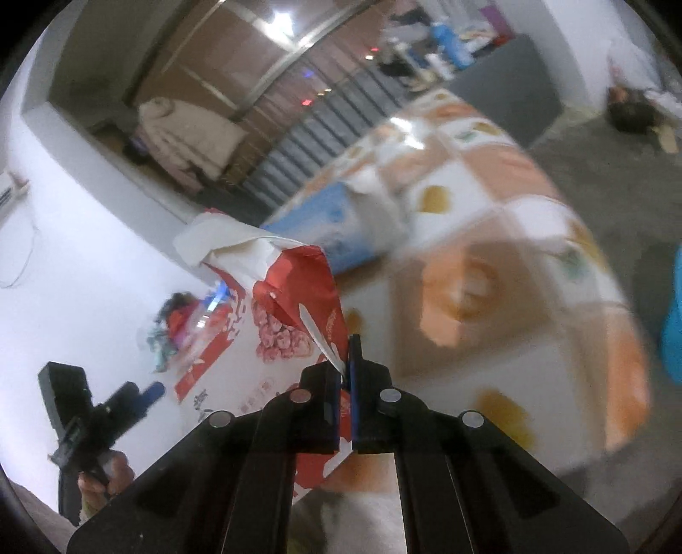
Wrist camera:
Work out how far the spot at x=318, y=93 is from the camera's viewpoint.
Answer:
1785 millimetres
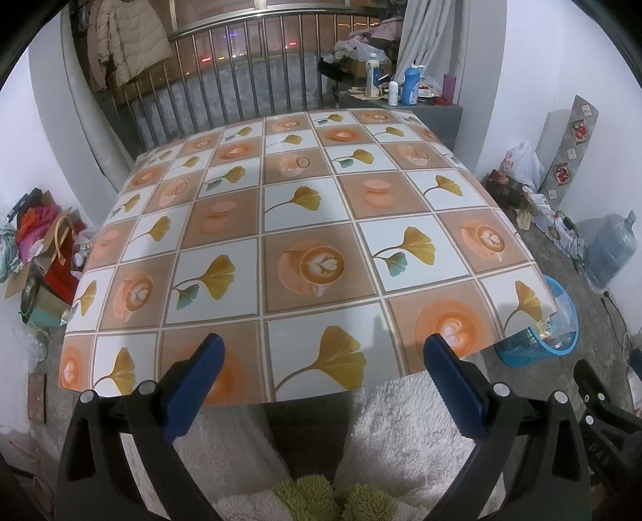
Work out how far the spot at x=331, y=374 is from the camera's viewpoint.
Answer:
166 millimetres
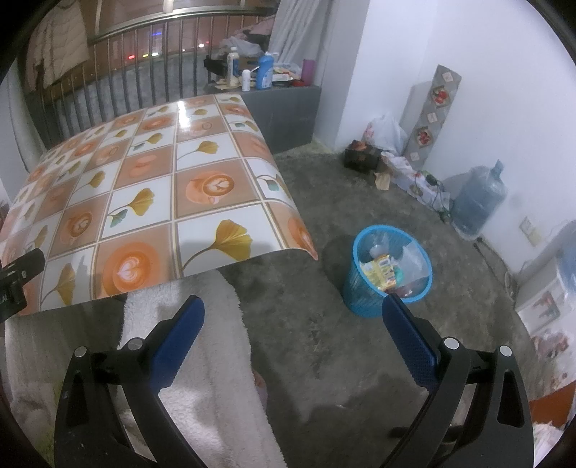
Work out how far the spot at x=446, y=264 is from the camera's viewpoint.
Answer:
864 millimetres
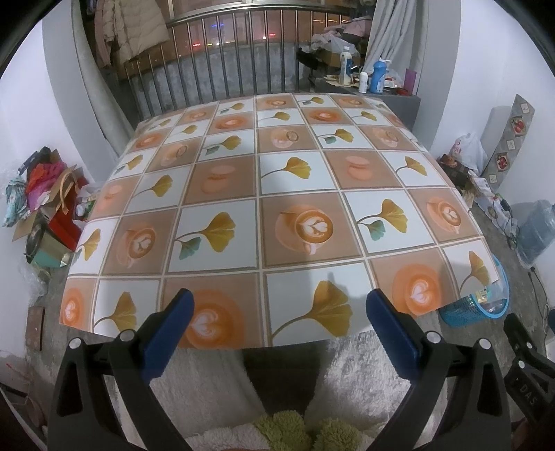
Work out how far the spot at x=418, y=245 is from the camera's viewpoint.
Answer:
199 millimetres
